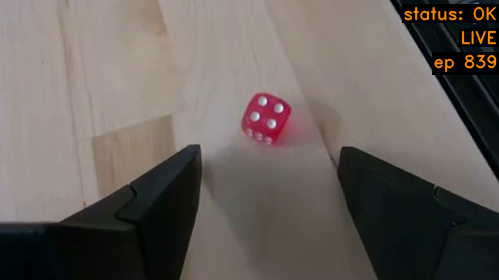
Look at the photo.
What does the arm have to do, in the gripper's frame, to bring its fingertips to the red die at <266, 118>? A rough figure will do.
Left: 0 cm, then up: 2 cm, then back: 0 cm
